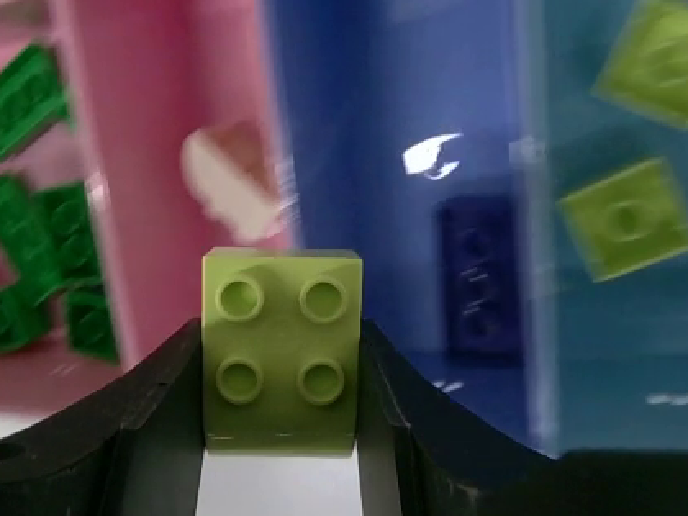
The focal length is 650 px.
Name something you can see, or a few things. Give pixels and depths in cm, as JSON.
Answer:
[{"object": "dark blue lego", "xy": [480, 276], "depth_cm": 24.8}, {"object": "yellow-green lego", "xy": [280, 344], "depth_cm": 12.7}]

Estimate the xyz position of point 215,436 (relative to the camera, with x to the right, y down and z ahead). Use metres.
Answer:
(-0.026, 0.036, 0.128)

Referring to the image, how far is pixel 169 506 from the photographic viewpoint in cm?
10.0

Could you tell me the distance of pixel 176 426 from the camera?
105 mm

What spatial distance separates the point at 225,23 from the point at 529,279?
0.543 ft

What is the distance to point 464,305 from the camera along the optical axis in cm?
25.3

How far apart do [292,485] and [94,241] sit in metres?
0.15

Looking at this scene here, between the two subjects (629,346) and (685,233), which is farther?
(629,346)

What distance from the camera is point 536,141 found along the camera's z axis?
0.17 metres

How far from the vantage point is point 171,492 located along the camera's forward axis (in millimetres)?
101

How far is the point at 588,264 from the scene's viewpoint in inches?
9.54

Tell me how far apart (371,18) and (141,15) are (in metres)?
0.09

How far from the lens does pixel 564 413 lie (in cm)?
22.2

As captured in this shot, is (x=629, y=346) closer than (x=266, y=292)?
No

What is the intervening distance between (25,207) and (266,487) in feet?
0.61

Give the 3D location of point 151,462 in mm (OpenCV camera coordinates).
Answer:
(-27, 29, 89)

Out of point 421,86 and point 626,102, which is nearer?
point 626,102

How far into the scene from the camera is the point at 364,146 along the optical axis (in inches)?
9.98
